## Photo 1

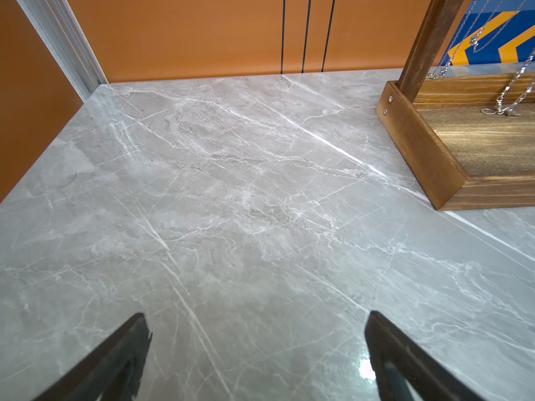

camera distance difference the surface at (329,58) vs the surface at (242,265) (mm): 215
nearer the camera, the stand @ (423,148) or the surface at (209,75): stand @ (423,148)
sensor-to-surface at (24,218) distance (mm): 201
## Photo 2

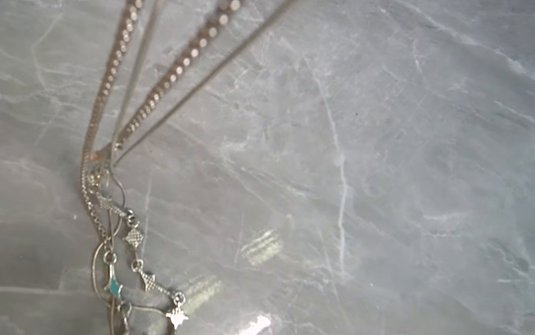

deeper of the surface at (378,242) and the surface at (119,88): surface at (378,242)
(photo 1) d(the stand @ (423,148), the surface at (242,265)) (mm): 196
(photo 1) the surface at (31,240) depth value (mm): 187
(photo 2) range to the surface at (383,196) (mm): 206
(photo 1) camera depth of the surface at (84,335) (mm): 146
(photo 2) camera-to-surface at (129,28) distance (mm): 146
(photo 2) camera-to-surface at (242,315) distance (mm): 155
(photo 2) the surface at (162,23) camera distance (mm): 156
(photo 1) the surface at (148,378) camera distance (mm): 134
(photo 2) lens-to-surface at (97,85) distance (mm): 137
